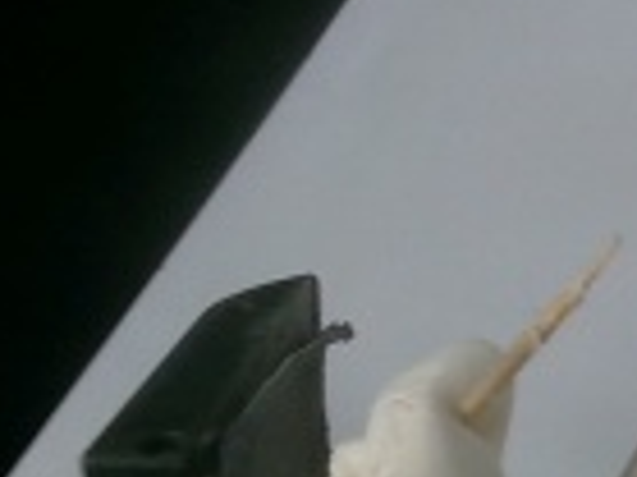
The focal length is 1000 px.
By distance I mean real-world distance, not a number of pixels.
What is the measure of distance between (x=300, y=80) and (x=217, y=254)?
10.3cm

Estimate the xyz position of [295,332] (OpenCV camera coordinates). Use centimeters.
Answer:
(-0.2, 0.9, 9.5)

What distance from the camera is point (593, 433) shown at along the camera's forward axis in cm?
23.8

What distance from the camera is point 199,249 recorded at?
47.9cm

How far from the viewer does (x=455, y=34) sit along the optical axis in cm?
41.0

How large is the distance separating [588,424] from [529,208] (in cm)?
8.8

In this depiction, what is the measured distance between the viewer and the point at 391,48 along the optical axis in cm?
44.6

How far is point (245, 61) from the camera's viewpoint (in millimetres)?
907

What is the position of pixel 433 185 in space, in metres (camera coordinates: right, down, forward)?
(0.042, -0.019, 0.359)

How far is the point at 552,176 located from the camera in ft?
1.01

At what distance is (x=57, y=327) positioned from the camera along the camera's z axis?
0.90m

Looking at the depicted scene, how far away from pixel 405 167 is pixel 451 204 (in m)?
0.04

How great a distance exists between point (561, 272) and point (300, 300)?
0.20 meters

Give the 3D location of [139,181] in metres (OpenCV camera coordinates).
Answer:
(-0.147, -0.047, 0.895)

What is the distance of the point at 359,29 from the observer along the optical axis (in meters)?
0.48

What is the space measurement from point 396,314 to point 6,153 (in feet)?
1.96

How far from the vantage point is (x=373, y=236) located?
369mm
